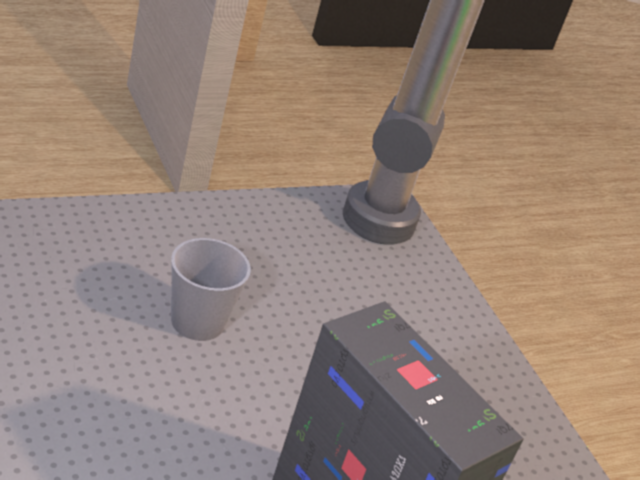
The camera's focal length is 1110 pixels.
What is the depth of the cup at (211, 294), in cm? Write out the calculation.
Real size ~ 10.3 cm
Edge pixels: (211, 239), (211, 339)
Apparent size = 339 - 239 = 100 px
Distance from the camera = focal length * real size / apparent size = 1110 * 10.3 / 100 = 114.3 cm
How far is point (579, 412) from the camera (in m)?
2.413
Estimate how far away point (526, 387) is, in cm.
121.3
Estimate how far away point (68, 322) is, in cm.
112.5
